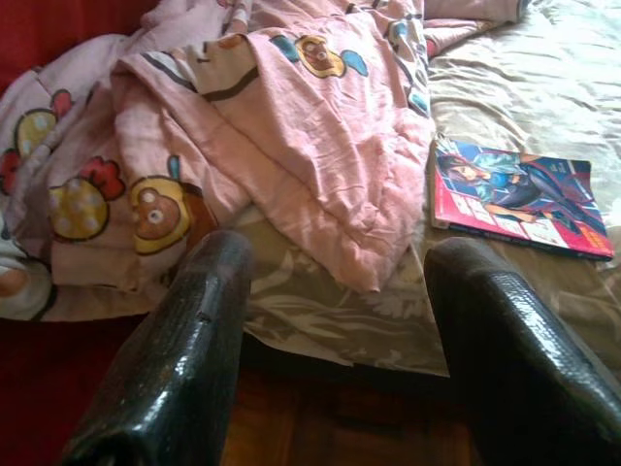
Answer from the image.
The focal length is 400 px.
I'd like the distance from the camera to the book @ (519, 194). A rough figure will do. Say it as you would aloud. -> fifty-one centimetres
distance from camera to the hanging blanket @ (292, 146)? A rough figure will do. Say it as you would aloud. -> forty-five centimetres
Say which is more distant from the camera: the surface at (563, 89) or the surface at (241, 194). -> the surface at (563, 89)
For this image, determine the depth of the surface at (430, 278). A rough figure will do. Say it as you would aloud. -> ten centimetres
